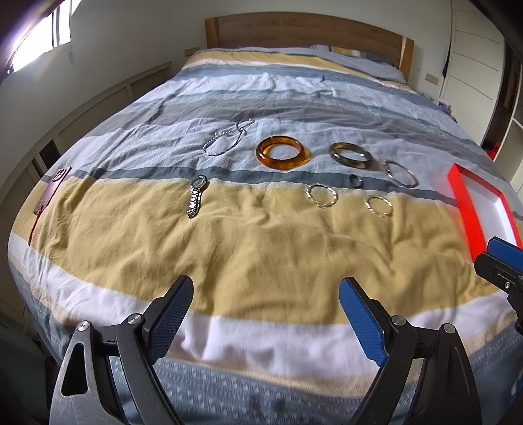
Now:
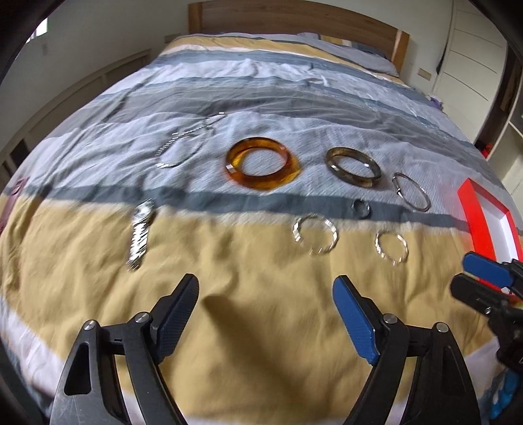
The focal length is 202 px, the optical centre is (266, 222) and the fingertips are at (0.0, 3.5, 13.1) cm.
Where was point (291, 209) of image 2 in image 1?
[304, 180]
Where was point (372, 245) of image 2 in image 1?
[363, 203]
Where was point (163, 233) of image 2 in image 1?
[214, 194]
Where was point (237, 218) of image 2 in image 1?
[267, 185]
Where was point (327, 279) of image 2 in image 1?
[329, 221]
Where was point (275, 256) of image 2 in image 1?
[293, 205]
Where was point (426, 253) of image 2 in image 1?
[409, 213]
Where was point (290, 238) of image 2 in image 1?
[303, 196]
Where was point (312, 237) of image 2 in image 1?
[318, 197]
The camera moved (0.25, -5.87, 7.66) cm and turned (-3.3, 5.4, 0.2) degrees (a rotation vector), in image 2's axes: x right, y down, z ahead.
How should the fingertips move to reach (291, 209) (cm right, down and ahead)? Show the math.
In image 1: (304, 180)
Lens distortion: small
With the camera's turn undone = (304, 180) rotated by (3.3, -5.4, -0.2) degrees = (285, 168)
Parallax in y = 168 - 209 = -41 px
Pixels from centre = 168 - 222 = -54 px
Depth = (focal length * move down - pixels from centre * move ahead) / parallax = (202 * (-5.87) - (-54) * 7.66) / (-41) = (-1185.74 - (-413.64)) / (-41) = -772.1 / (-41) = 18.8 cm
Right of the camera = (x - centre x) * depth / focal length = (291 - 266) * 18.8 / 202 = 2.3 cm
Down from the camera = (y - centre y) * depth / focal length = (209 - 222) * 18.8 / 202 = -1.2 cm
From the fingertips = (right, down, depth) - fingertips = (2.3, -1.2, 18.8) - (0.0, 3.5, 13.1) = (2.3, -4.7, 5.7) cm
Between the fingers? no
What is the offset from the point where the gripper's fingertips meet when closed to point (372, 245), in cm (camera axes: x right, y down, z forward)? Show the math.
In image 1: (363, 203)
Lens distortion: too large to triangulate
Estimated depth ~ 16.6 cm
Right of the camera ~ 9.7 cm
Down from the camera ~ 2.0 cm
From the fingertips = (right, down, depth) - fingertips = (9.7, 2.0, 16.6) - (0.0, 3.5, 13.1) = (9.7, -1.5, 3.5) cm
Between the fingers? no
